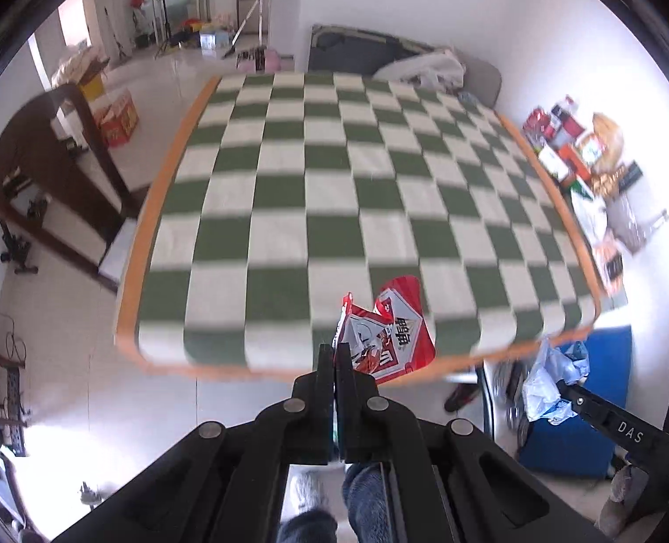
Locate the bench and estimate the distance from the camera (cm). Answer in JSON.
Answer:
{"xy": [223, 209], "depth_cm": 32.9}

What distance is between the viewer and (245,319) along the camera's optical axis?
0.27 meters

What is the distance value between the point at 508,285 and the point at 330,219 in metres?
0.28

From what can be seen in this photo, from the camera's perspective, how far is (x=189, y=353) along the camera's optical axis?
0.26m

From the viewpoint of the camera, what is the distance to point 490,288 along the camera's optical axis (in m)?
0.33

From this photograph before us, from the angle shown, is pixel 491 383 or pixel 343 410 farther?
pixel 491 383

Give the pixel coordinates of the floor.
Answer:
[109, 403]

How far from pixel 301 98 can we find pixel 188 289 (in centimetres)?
43.9

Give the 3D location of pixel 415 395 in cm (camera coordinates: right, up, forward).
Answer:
(30.1, -45.6, 89.2)

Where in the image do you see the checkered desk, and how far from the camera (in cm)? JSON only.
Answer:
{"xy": [284, 193], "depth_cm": 35.3}

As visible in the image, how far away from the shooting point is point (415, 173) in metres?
0.41

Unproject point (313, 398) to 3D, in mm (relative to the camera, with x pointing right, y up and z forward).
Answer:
(-7, -42, 82)

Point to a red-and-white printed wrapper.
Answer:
[384, 333]

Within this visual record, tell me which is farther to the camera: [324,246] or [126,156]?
[126,156]

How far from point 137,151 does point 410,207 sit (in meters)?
1.69

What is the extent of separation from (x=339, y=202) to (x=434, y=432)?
1.053ft

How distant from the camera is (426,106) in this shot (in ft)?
1.76

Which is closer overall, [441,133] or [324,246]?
[324,246]

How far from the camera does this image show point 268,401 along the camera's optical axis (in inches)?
32.31

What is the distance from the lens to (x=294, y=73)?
521 millimetres

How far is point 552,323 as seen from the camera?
33.5 centimetres
